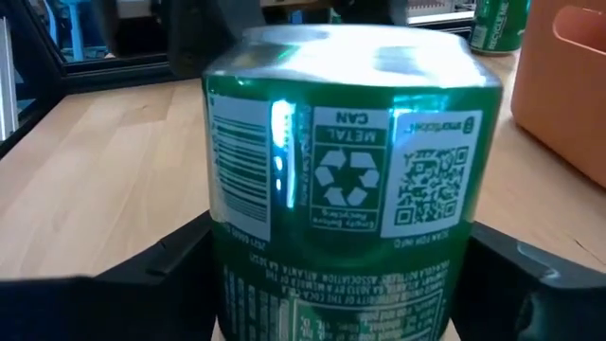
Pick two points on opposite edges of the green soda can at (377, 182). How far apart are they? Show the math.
True size ≈ 5.8 cm
Opposite edges: (209, 182), (479, 182)
Size in the image = 479 − 209 = 270 px
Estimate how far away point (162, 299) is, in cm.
6.4
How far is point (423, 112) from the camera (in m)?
0.052
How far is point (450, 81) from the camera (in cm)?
5.3
